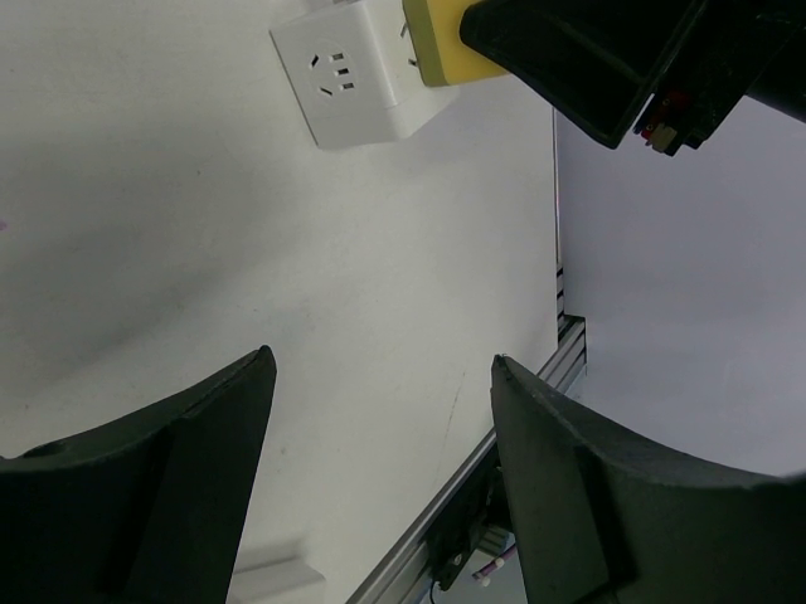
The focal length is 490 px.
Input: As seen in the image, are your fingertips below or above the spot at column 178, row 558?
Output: above
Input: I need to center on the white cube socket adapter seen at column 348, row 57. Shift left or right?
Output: left
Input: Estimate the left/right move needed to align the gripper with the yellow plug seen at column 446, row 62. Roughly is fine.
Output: right: 2 cm
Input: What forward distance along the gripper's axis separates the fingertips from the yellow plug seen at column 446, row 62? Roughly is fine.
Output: 13 cm
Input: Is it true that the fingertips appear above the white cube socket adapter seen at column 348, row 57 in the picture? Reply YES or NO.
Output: NO
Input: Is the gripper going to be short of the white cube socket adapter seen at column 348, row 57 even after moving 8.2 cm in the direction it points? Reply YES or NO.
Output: YES
